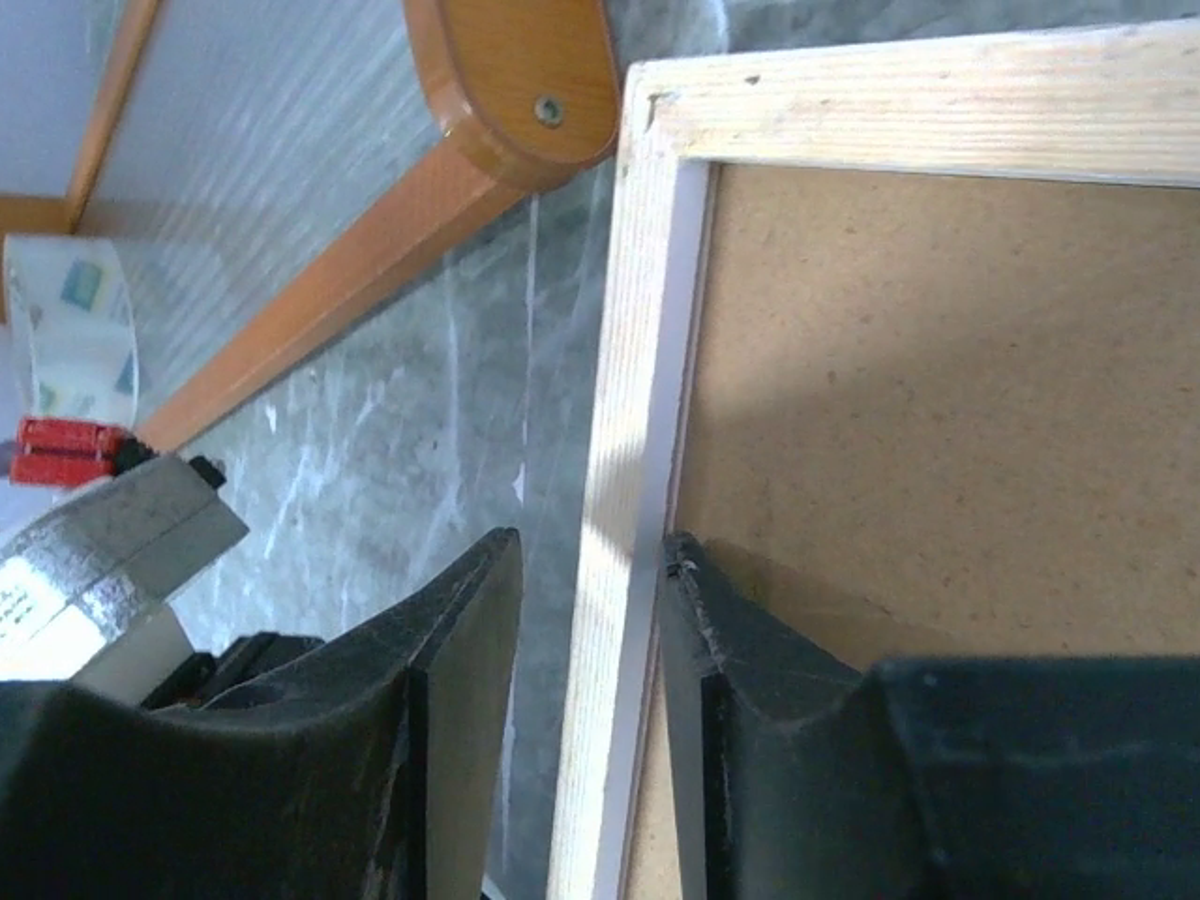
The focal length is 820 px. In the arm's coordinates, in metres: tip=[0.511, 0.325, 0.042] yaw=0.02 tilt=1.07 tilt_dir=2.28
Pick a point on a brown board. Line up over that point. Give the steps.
Brown board: at (1047, 420)
Spot straight below the gripper: (627, 540)
Gap right in the image ≈ 0.071 m
Gap up in the image ≈ 0.027 m
Image right, in the arm's axes = (cos(yaw), sin(yaw)) = (cos(0.02), sin(0.02)) = (1.000, 0.020)
Image up, in the arm's axes = (-sin(yaw), cos(yaw)) = (-0.020, 1.000)
Move = gap right × image right + gap up × image up = 0.071 × (1.000, 0.020) + 0.027 × (-0.020, 1.000) = (0.070, 0.028) m
New position = tip + move = (0.511, 0.325) + (0.070, 0.028) = (0.581, 0.353) m
Length of the move = √(0.070² + 0.028²) = 0.075 m
Lined up before moving (within 0.02 m)? 0.075 ≥ 0.02, so no
